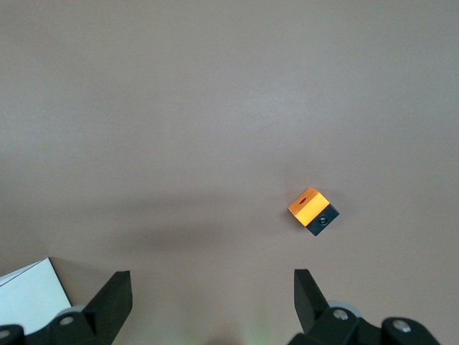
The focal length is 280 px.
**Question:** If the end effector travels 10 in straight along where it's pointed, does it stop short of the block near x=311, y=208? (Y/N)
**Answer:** Y

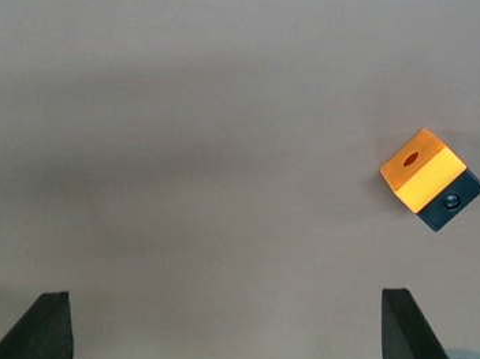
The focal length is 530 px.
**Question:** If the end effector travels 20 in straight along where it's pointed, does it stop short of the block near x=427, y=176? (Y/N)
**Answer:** N

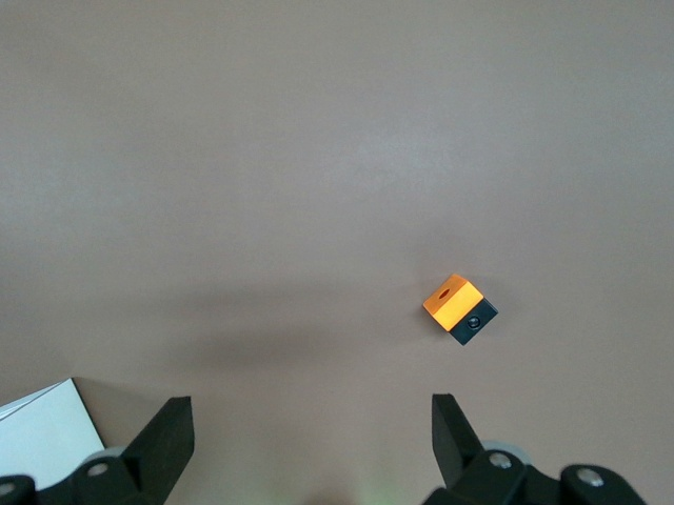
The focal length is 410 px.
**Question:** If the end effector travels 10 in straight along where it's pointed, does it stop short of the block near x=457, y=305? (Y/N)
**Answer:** Y

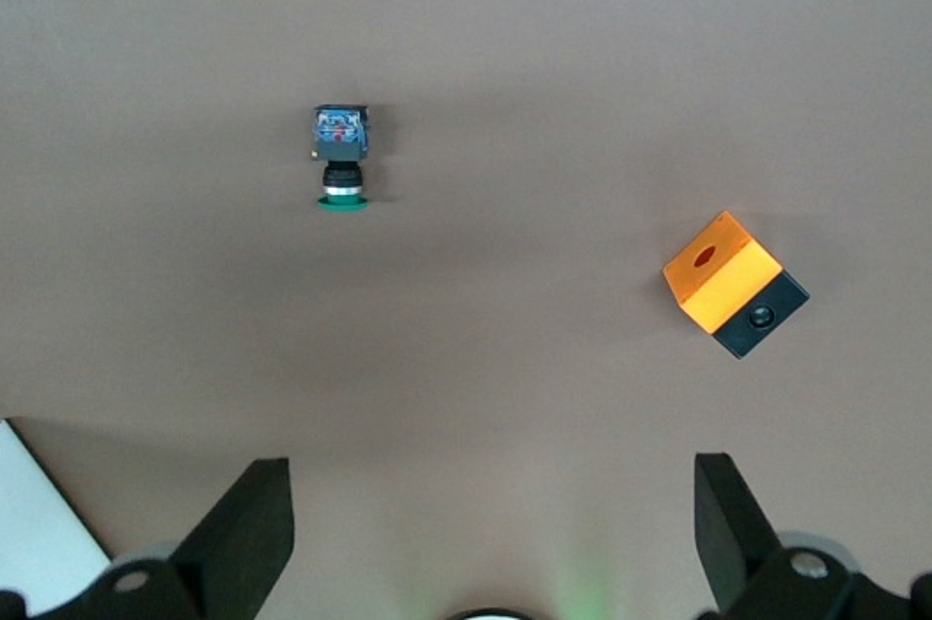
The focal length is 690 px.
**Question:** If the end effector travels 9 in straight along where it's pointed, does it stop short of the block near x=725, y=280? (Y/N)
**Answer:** Y

